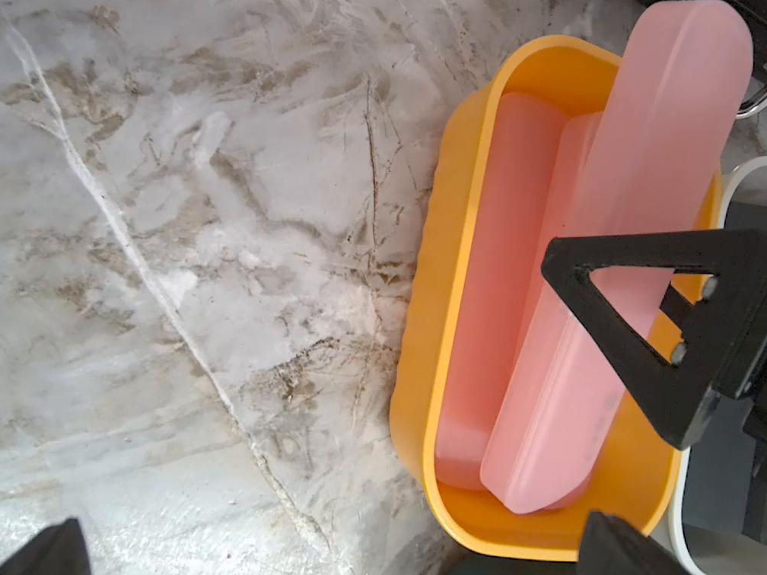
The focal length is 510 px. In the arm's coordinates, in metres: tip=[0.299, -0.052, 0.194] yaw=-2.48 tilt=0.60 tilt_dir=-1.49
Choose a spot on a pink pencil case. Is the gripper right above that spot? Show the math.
Pink pencil case: pixel (663, 160)
Going straight down, the gripper lands at: (210, 370)
Gap right in the picture ~ 0.159 m
Gap up in the picture ~ 0.088 m
Picture right, in the arm's axes = (cos(yaw), sin(yaw)) = (cos(-2.48), sin(-2.48)) = (-0.789, -0.614)
Picture up, in the arm's axes = (-sin(yaw), cos(yaw)) = (0.614, -0.789)
Move = gap right * picture right + gap up * picture up = 0.159 * (-0.789, -0.614) + 0.088 * (0.614, -0.789) = (-0.071, -0.167) m
Target = tip + move = (0.299, -0.052) + (-0.071, -0.167) = (0.228, -0.219) m
Length of the move = sqrt((-0.071)**2 + (-0.167)**2) = 0.181 m
Lined up (within 0.02 m)? 0.181 >= 0.02, so no
